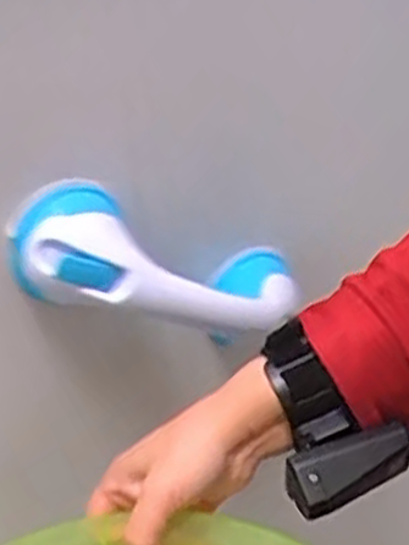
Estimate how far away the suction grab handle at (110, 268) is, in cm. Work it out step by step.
Edges: (7, 226), (299, 297)
Actual size ≈ 22.6 cm
Size in the image = √((299 − 7)² + (297 − 226)²) = 301 px
Focal length ≈ 880 px
Depth = focal length × actual size ÷ size in the image = 880 × 22.6 ÷ 301 = 66.1 cm
